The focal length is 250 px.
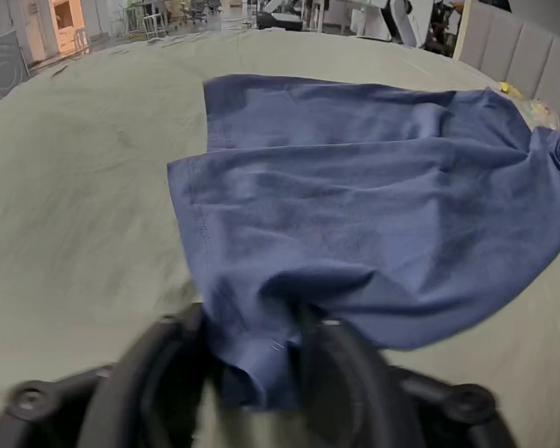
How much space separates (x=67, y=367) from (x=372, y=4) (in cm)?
420.4

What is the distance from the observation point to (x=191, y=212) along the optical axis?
0.508 feet

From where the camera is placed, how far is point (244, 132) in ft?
0.655

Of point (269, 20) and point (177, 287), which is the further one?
point (269, 20)

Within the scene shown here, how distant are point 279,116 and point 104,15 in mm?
7280

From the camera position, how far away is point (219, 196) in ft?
0.571

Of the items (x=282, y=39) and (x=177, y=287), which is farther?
(x=282, y=39)

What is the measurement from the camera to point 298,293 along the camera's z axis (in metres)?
0.137

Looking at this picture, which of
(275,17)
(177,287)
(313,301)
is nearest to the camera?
(177,287)

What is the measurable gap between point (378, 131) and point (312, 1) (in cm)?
434.2

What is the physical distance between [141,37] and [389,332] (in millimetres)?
5829

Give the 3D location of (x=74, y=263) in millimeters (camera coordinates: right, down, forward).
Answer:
(-122, 27, 113)

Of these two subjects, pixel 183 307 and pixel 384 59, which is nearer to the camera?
pixel 183 307

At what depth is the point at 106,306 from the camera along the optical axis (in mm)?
102

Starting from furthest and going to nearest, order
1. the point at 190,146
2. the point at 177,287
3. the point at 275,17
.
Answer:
the point at 275,17 → the point at 190,146 → the point at 177,287

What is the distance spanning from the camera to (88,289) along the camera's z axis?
0.106m

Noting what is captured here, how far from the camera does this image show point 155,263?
122 mm

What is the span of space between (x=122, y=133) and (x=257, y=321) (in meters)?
0.215

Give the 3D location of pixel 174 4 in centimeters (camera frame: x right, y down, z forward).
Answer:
(-236.8, -515.8, 385.8)

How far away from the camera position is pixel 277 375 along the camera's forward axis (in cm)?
11.0

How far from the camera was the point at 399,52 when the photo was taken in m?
0.644

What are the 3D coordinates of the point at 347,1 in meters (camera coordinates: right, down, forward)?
(1.149, -3.303, 2.634)

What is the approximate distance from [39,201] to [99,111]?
0.163 m
